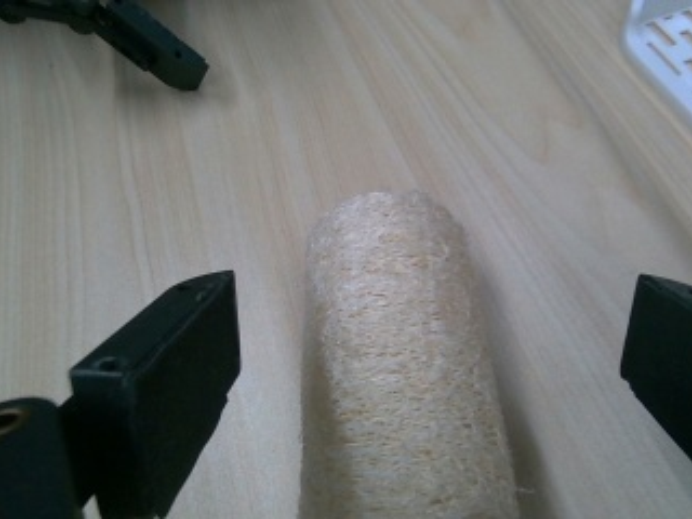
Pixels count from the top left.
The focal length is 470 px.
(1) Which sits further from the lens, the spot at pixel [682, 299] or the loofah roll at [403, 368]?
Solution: loofah roll at [403, 368]
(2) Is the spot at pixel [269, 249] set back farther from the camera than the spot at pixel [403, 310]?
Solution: yes
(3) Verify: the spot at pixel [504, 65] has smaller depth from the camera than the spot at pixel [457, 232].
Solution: no
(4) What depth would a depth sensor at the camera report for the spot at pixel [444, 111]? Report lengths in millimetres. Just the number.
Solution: 193
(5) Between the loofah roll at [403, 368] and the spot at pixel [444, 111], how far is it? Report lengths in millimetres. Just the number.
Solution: 129
